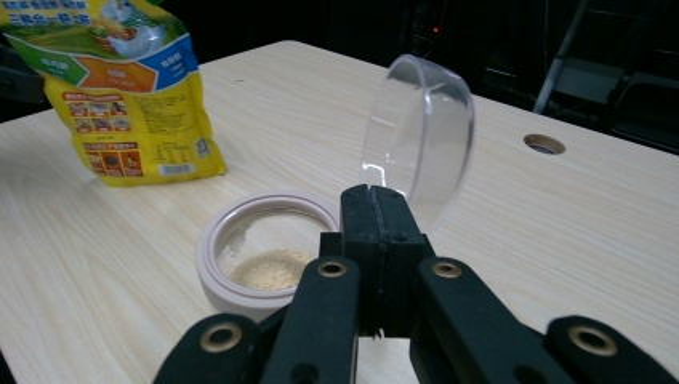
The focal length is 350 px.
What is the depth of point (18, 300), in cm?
25.2
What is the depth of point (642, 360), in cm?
5.1
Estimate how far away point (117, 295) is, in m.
0.257
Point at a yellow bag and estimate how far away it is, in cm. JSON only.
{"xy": [106, 48], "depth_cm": 27.0}
